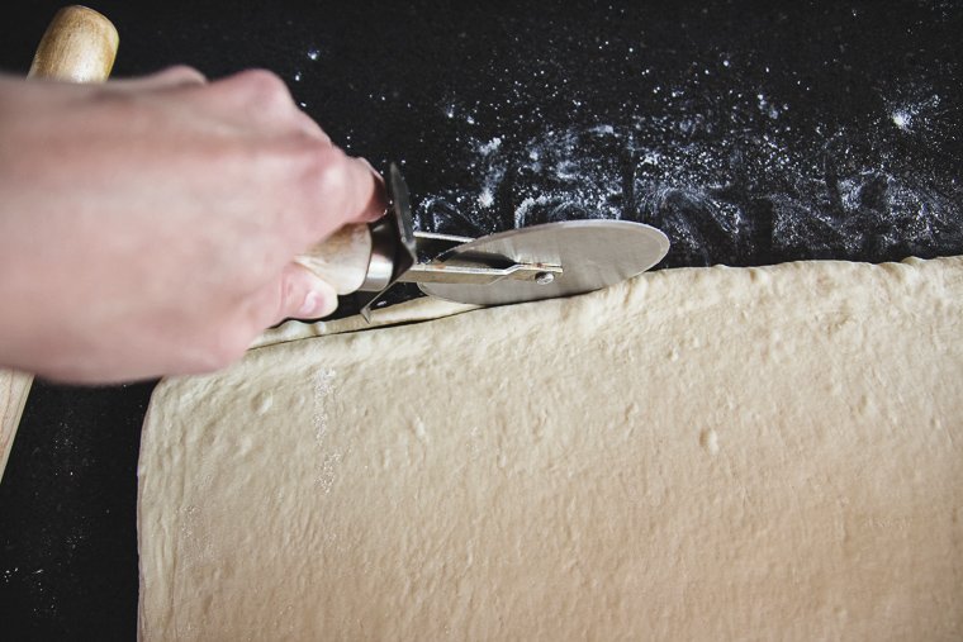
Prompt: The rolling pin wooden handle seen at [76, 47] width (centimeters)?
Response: About 3.5 cm.

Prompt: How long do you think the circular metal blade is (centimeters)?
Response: About 9.8 cm.

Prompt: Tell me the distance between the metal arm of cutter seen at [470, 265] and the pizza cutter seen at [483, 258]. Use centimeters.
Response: About 0.6 cm.

